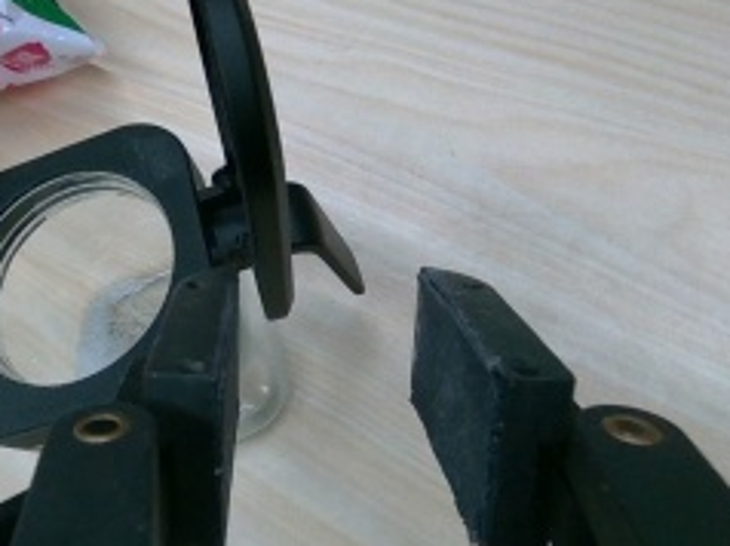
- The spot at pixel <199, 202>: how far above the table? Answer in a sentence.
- Relative to the table, the height of the spot at pixel <199, 202> is 8.3 centimetres.
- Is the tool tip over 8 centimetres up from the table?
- yes
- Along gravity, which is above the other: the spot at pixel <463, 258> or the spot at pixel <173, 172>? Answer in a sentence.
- The one that's higher is the spot at pixel <173, 172>.
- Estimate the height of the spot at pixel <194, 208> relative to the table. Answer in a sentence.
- Measured up from the table, the spot at pixel <194, 208> is at 8.4 centimetres.
